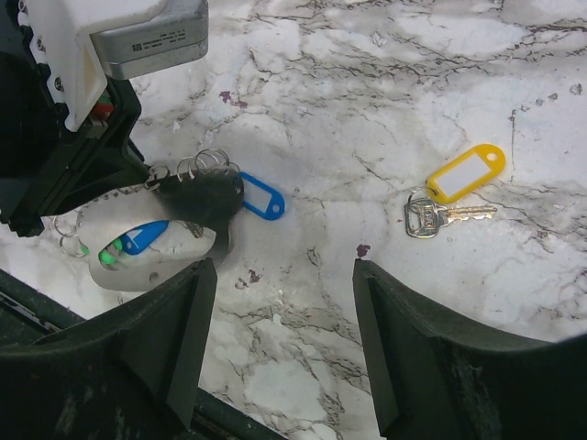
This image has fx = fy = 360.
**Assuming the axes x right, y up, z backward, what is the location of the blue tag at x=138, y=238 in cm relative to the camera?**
(-12.4, -1.3, -28.0)

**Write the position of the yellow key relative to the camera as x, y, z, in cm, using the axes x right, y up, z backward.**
(10.9, 3.4, -21.7)

